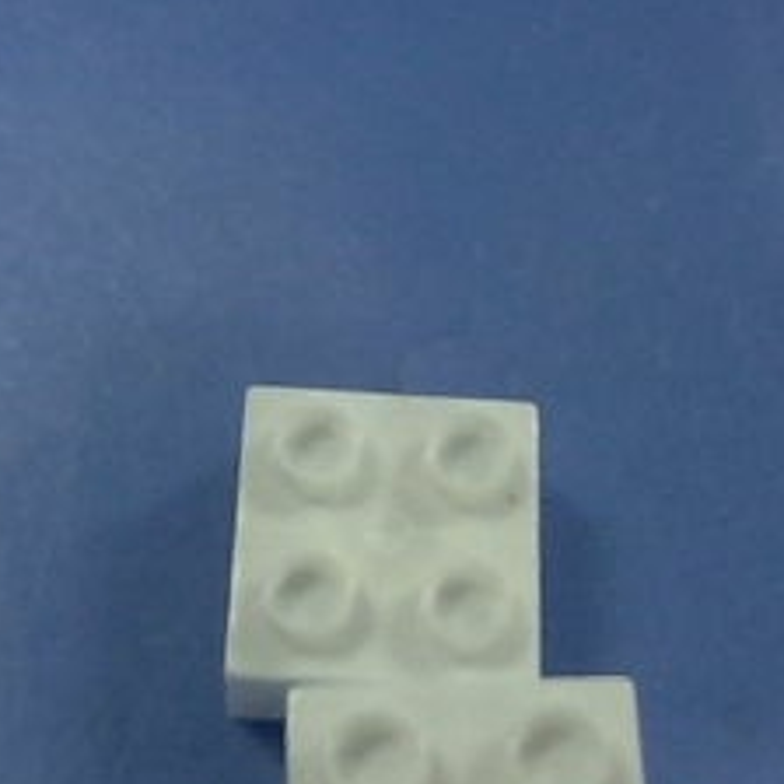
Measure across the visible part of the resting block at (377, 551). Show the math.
True size ≈ 3.1 cm
Edges: (232, 551), (537, 551)
Apparent size = 537 - 232 = 305 px
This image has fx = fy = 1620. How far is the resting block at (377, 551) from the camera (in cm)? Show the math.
Distance from the camera = focal length × true size / apparent size = 1620 × 3.1 / 305 = 16.5 cm
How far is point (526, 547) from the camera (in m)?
0.167
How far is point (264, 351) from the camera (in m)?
0.198
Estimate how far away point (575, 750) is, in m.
0.143
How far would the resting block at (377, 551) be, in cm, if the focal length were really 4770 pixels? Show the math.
Distance from the camera = focal length × true size / apparent size = 4770 × 3.1 / 305 = 48.5 cm
